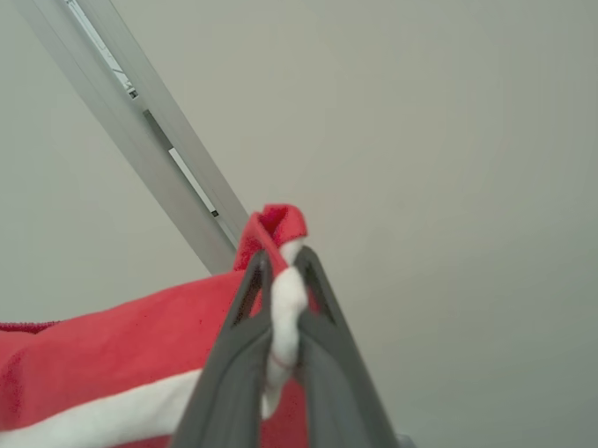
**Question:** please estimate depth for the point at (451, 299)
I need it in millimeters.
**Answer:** 471 millimeters.

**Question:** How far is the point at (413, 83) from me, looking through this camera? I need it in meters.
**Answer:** 0.389 meters.

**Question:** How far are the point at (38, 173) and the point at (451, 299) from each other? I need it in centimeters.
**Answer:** 47.4 centimeters.

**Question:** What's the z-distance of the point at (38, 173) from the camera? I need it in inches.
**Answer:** 18.5 inches.

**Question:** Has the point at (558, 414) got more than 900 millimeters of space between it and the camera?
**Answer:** No.

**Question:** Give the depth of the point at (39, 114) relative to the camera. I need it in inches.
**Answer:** 17.4 inches.

